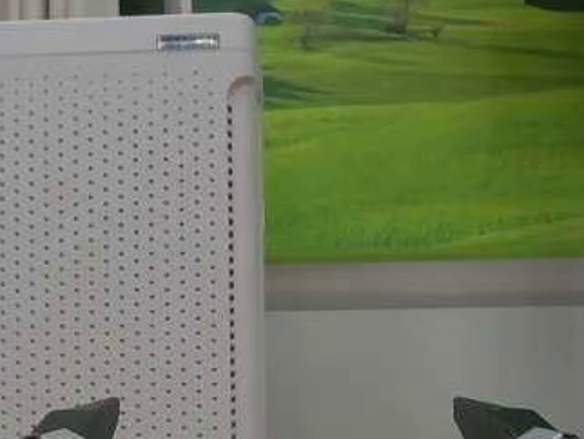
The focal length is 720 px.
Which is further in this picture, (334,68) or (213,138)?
(334,68)

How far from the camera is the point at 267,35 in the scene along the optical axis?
1.313m

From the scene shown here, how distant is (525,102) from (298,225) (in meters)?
0.460

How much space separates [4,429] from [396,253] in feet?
2.477

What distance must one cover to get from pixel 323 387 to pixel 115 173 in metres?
0.672

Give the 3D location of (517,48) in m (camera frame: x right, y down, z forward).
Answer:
(0.402, -0.305, 1.312)

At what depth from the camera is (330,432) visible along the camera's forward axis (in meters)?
1.290

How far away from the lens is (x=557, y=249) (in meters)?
1.294

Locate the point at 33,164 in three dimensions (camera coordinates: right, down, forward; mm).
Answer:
(-288, -61, 785)

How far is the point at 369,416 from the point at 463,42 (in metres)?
0.695

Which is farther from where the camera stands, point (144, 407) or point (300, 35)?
point (300, 35)

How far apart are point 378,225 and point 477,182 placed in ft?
0.634

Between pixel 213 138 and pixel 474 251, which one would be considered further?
pixel 474 251

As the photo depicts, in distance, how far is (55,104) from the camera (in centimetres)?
78.8

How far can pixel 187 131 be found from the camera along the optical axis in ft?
2.575

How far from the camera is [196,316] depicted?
77.4cm

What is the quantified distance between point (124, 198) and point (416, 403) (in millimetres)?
741

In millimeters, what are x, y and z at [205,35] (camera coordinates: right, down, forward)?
(-95, -201, 790)

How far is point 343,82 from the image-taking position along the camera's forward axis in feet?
4.326

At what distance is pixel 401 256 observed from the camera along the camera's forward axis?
130.1 centimetres

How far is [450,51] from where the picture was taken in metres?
1.315
